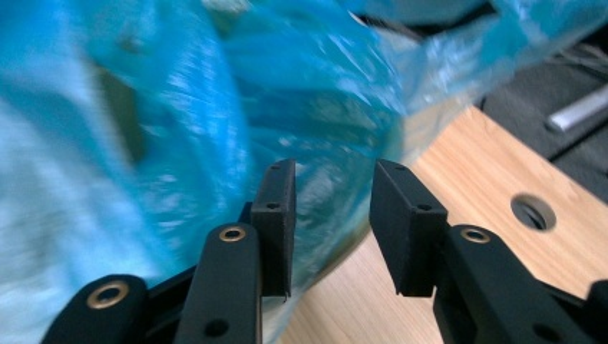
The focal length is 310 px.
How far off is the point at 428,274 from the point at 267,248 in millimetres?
40

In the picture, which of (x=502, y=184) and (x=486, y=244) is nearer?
(x=486, y=244)

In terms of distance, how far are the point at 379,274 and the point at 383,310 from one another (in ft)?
0.11

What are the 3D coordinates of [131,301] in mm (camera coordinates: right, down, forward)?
(-30, 23, 55)

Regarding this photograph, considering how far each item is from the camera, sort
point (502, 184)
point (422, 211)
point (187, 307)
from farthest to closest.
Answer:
point (502, 184)
point (422, 211)
point (187, 307)

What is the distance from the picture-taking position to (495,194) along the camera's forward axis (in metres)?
0.37

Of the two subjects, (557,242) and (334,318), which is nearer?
(334,318)

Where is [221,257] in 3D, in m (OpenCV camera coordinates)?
(-0.016, 0.017, 0.062)

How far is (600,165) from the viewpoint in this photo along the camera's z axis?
47.23 inches

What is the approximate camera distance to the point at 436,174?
385 millimetres

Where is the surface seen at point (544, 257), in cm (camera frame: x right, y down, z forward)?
(25.6, 9.0, 32.8)

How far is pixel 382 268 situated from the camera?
0.31 m

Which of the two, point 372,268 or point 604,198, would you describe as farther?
point 604,198

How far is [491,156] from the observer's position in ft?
1.33

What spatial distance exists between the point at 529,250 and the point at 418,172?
0.465 feet

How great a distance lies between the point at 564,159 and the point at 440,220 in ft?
4.95

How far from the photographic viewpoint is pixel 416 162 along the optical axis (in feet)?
1.30

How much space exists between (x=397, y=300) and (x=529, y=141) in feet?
4.27

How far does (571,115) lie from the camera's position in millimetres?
1307

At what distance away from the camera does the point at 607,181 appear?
115.7cm

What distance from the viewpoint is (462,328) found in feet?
0.21

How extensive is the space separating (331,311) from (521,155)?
1.070ft

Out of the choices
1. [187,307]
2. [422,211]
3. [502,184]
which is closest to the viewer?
[187,307]
